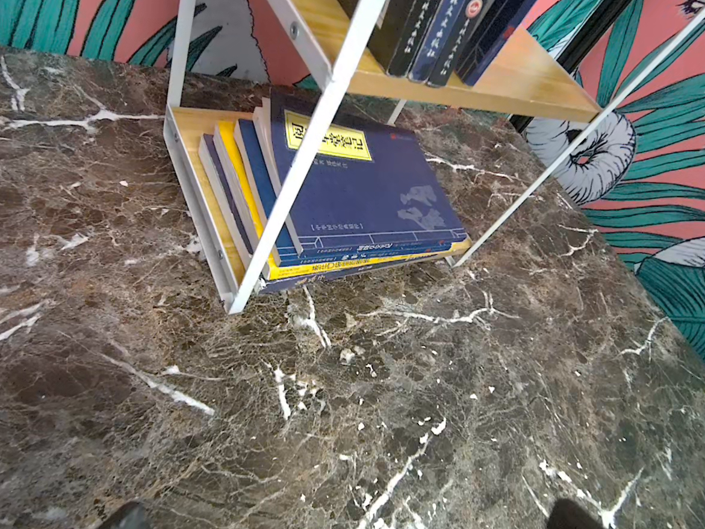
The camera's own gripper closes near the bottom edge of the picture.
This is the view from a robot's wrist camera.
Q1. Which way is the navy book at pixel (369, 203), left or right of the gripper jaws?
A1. right

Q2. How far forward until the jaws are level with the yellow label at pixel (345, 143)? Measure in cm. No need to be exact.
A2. ~33 cm

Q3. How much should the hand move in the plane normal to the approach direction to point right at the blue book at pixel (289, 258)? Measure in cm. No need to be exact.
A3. left: 4 cm and down: 3 cm

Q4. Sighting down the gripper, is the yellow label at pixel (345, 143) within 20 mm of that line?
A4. nope

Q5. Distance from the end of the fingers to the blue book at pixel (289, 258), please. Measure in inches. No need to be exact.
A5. ~9 in

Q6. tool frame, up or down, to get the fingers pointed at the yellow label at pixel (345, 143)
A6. up

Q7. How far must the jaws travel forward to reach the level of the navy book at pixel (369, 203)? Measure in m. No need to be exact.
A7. ~0.29 m

